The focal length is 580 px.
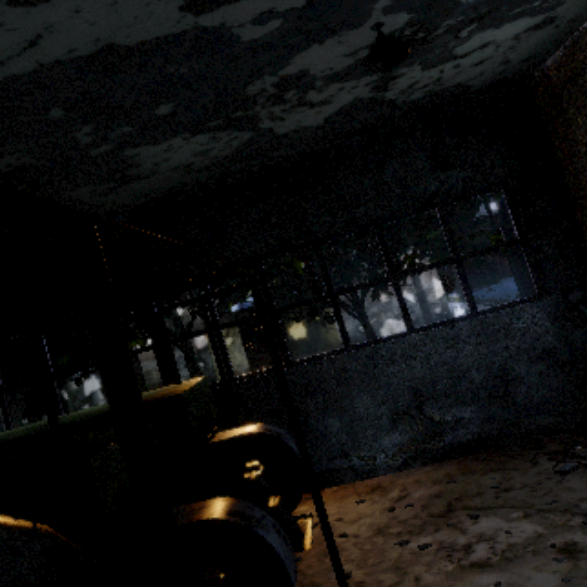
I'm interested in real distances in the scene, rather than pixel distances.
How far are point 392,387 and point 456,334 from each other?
1.68 meters

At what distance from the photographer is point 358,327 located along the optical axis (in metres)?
35.2

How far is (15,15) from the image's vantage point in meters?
4.48

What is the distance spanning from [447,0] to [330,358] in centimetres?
739

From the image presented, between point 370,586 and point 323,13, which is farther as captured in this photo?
point 370,586

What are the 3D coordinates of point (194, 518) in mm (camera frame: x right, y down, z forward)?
(-1159, 2506, 6608)

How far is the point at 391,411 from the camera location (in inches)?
495

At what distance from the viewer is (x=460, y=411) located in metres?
12.5

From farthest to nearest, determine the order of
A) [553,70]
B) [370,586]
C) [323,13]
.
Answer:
[553,70] > [370,586] > [323,13]

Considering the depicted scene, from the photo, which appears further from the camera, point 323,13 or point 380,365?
point 380,365

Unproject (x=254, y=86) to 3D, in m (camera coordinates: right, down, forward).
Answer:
(-0.57, -2.85, 7.81)

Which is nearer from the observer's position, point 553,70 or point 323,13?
point 323,13

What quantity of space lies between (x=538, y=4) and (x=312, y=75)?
126 inches

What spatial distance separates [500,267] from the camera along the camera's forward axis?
65910mm

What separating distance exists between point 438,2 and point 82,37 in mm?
4328

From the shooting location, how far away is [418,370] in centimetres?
1255

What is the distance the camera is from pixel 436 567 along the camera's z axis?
841 centimetres

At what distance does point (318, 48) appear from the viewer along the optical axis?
7.27 metres

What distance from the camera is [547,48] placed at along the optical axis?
34.7 ft

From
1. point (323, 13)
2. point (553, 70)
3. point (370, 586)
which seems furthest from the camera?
point (553, 70)

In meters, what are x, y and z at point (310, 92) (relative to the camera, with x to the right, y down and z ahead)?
(0.21, -3.08, 8.79)

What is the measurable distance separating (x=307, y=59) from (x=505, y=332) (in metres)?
7.42

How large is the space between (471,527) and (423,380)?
363 cm
